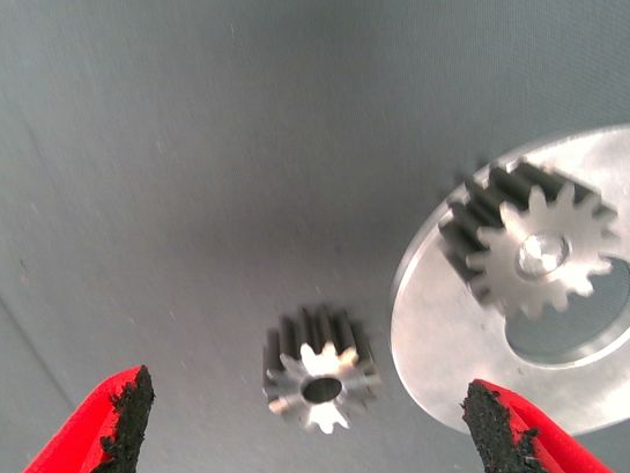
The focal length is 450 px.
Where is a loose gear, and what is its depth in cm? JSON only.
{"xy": [323, 385], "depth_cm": 16.7}
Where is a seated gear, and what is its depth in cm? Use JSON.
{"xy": [535, 250], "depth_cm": 12.1}
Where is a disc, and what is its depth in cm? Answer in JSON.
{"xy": [445, 348], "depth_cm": 17.2}
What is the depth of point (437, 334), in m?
0.169
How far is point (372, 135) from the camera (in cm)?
14.2
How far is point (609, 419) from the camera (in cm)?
19.0
